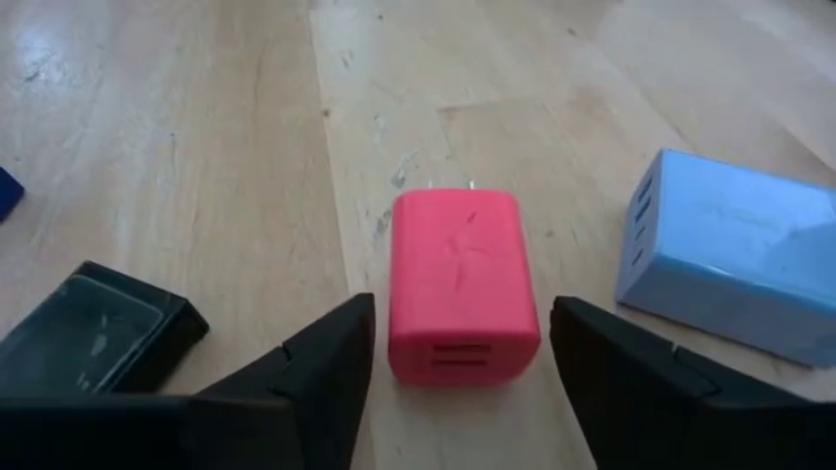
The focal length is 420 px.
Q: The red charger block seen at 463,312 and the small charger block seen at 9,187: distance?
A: It comes to 15.8 cm.
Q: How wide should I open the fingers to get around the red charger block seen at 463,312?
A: 3.0 cm
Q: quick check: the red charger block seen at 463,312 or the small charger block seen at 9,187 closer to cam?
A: Pretty sure it's the red charger block.
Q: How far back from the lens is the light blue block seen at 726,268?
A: Estimated at 9.9 cm.
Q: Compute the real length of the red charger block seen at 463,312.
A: Probably 4.6 cm.
